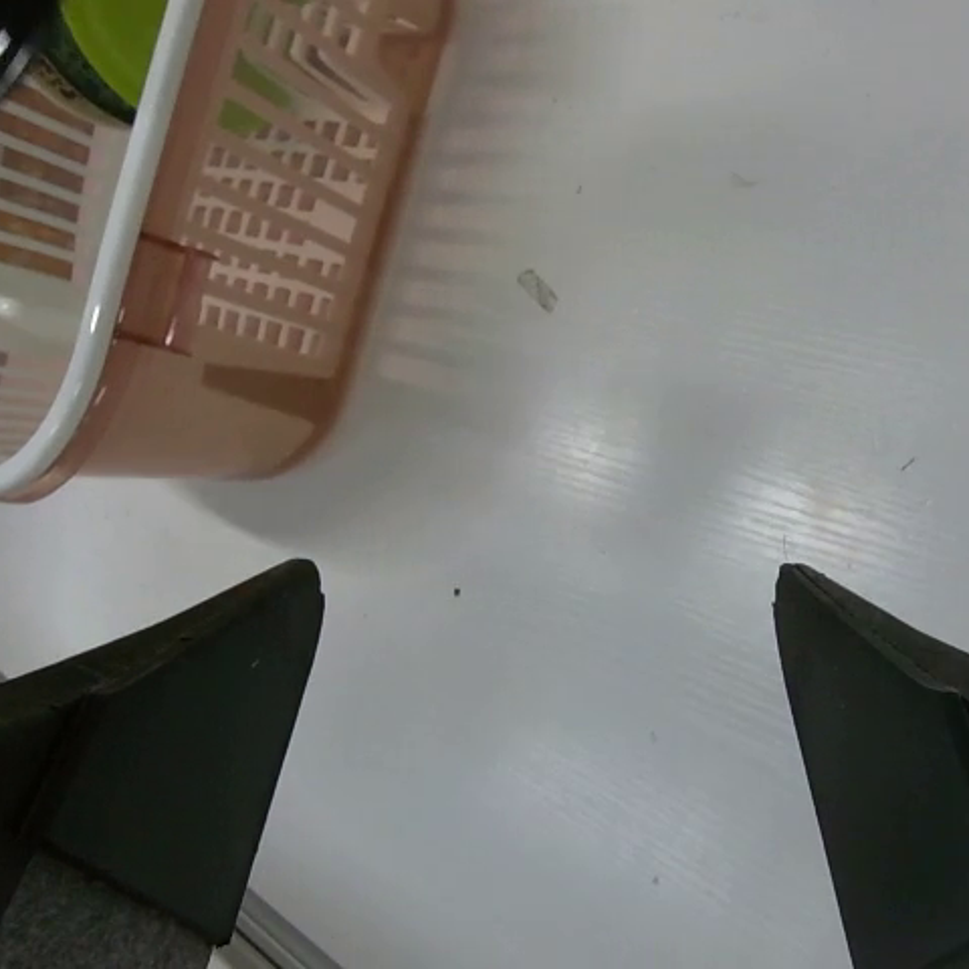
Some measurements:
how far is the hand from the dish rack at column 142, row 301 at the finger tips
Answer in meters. 0.267 meters
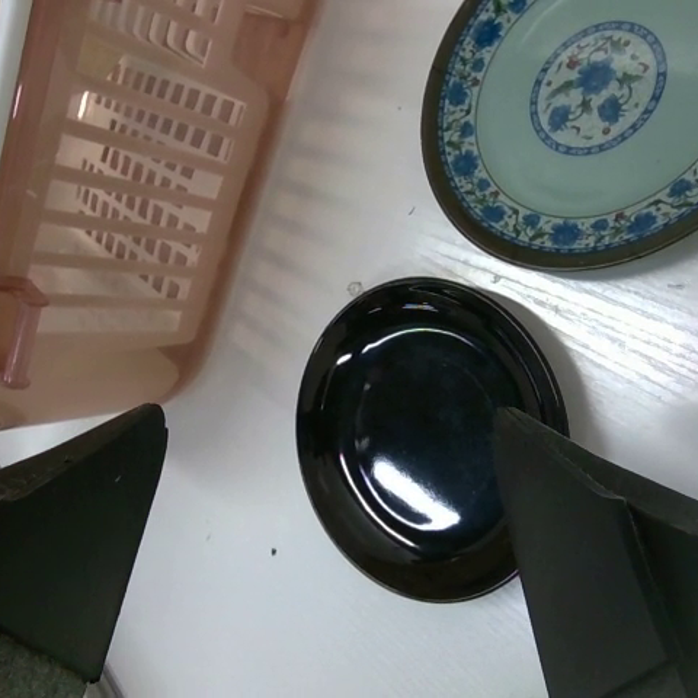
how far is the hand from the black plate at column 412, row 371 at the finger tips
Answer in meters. 0.135 meters
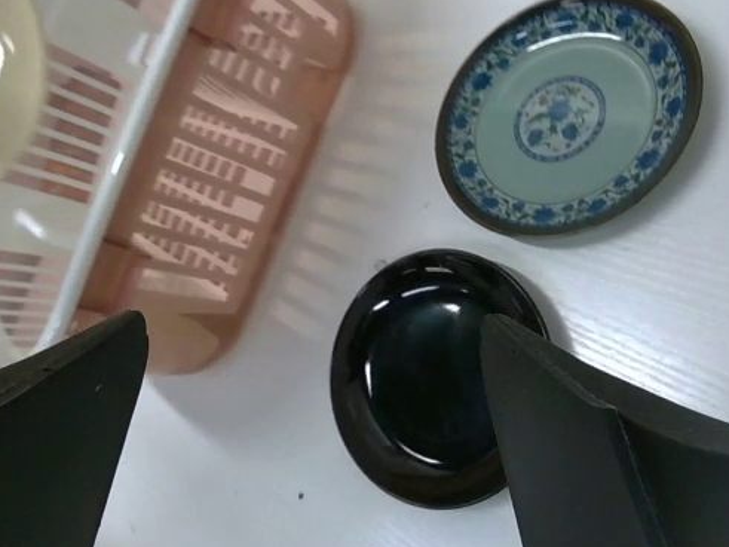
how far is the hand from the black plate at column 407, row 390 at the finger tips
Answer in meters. 0.229 meters
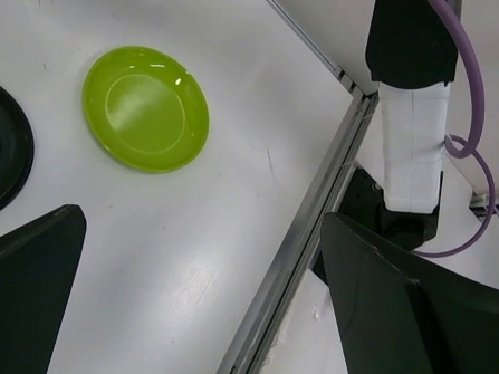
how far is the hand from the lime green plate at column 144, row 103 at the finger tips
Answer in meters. 0.371 meters
